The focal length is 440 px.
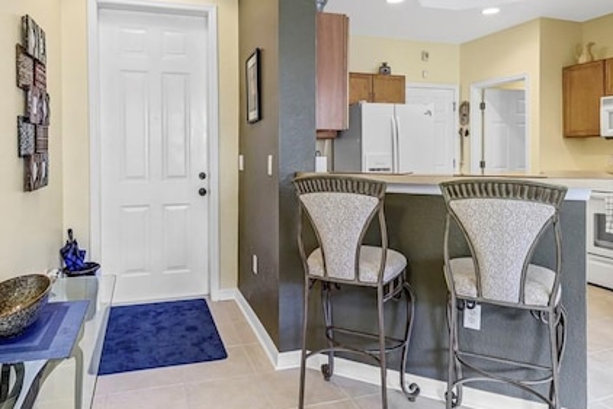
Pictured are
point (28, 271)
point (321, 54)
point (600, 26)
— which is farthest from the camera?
point (600, 26)

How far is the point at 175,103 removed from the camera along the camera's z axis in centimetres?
340

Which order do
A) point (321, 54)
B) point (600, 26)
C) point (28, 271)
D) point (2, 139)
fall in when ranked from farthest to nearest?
point (600, 26)
point (321, 54)
point (28, 271)
point (2, 139)

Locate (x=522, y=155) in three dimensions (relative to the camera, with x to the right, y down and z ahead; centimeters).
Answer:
(261, -61, 537)

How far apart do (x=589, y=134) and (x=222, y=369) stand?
411 cm

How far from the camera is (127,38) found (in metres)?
3.25

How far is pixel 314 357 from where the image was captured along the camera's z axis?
2463mm

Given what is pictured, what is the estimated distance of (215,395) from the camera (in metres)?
2.18

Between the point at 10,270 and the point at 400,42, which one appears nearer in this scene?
the point at 10,270

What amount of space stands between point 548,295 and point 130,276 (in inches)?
114

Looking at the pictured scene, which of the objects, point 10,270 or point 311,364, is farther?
point 311,364

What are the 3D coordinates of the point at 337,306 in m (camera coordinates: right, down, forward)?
(0.16, 0.54, 2.38)

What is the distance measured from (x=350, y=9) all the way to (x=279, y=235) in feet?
8.85

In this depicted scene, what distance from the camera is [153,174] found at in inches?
134

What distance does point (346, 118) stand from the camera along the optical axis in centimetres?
299

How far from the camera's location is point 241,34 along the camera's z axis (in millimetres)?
3177

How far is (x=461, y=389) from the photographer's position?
2.12 metres

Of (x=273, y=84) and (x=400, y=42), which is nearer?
(x=273, y=84)

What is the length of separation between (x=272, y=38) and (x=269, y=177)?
81 centimetres

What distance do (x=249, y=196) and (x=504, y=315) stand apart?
1.79 m

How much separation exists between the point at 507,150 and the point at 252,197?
3.65 meters

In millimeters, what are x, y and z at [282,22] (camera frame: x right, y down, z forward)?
(-134, -994, 2297)

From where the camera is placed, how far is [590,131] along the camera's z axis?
14.3ft
